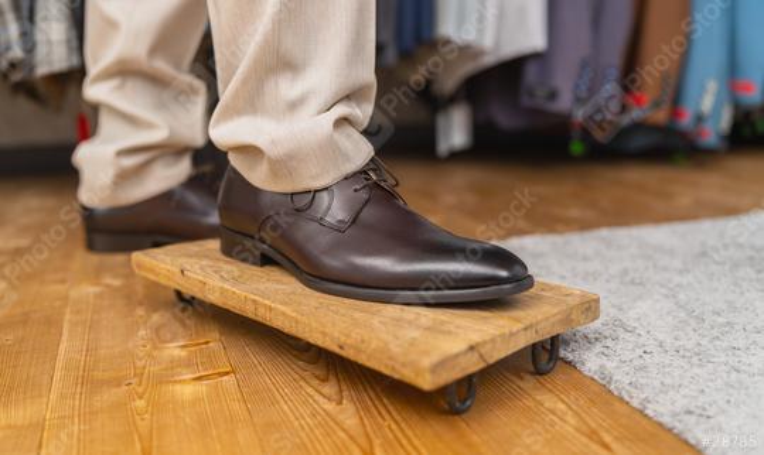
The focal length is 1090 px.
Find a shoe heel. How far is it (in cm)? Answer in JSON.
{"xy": [118, 242], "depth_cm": 136.5}
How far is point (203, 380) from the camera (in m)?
0.921
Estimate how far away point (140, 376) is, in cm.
93.4
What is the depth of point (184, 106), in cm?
133.9
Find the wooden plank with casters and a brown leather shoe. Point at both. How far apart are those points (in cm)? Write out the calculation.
Wooden plank with casters: pixel (378, 325), depth ~ 85.8 cm
Brown leather shoe: pixel (362, 243), depth ~ 93.4 cm
Difference across the image ~ 6.5 cm
Depth difference = 93.4 - 85.8 = 7.6 cm
Straight-line distance = sqrt(difference across the image**2 + depth difference**2) = sqrt(6.5**2 + 7.6**2) = 10.0 cm
